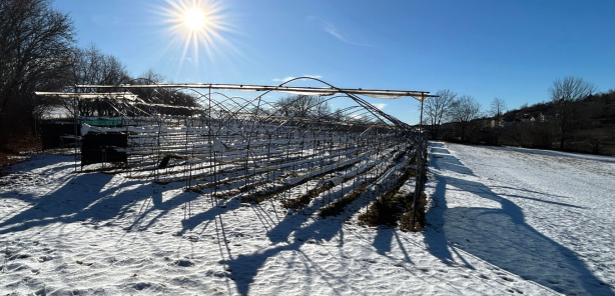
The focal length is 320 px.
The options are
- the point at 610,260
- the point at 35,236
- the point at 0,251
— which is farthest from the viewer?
the point at 610,260

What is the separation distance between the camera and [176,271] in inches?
161

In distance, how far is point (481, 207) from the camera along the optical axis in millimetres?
10805

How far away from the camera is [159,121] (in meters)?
11.2

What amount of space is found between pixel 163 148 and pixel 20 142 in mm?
13844

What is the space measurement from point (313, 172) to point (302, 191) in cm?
73

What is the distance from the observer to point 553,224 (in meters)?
9.38

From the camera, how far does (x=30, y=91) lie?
62.6 ft

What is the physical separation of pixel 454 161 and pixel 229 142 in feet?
67.3

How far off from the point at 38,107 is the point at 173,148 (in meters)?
20.2

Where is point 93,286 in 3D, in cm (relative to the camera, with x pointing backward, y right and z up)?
(-338, -257, -166)

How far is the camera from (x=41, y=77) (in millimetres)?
19388

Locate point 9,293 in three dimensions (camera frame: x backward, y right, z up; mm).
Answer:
(-2977, -3293, -1612)

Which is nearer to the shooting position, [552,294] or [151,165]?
[552,294]

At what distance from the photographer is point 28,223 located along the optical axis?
5079mm

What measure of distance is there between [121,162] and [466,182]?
15.5m

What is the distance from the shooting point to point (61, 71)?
67.0 feet

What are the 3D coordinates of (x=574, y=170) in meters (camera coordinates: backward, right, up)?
(-23.92, 17.13, -1.56)

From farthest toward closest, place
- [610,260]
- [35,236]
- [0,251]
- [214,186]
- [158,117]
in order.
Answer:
[158,117]
[214,186]
[610,260]
[35,236]
[0,251]

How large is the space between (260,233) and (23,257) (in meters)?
3.79

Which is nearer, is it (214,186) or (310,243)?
(310,243)

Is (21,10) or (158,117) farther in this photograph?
(21,10)

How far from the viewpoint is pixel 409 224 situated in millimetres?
7945
